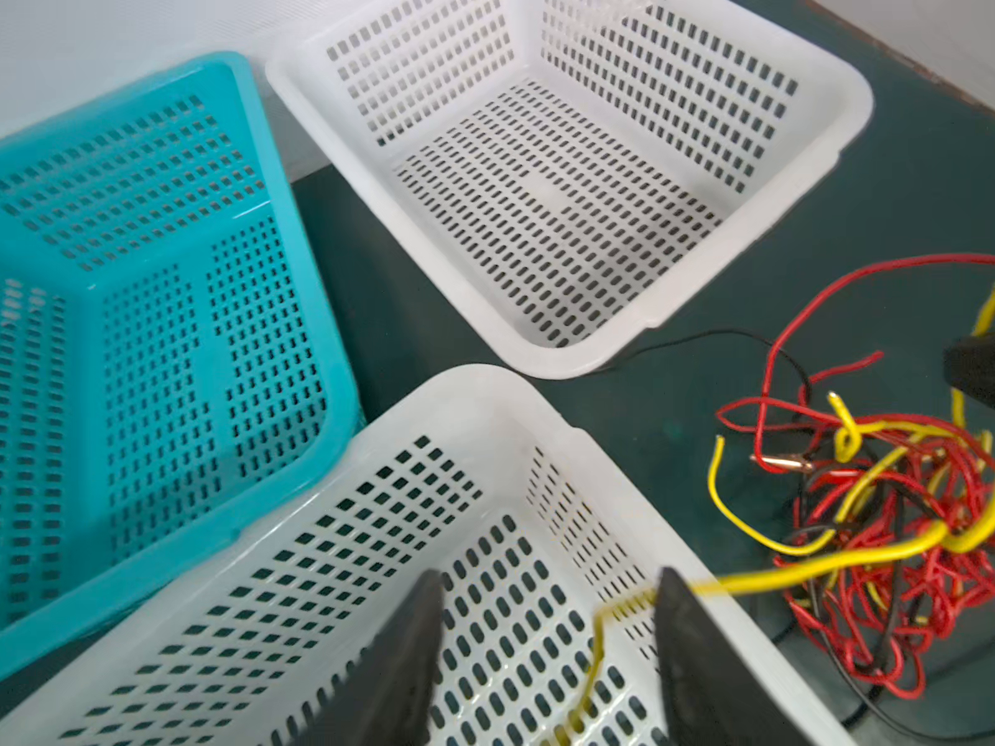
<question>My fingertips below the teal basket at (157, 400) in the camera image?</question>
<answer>Yes.</answer>
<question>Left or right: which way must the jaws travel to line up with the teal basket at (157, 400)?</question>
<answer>Left.</answer>
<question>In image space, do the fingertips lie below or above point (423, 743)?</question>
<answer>Above.</answer>
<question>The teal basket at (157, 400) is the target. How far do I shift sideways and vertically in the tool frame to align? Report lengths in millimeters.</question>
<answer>297 millimeters to the left, 85 millimeters down.</answer>
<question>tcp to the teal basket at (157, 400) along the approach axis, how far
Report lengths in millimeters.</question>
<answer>217 millimeters.</answer>
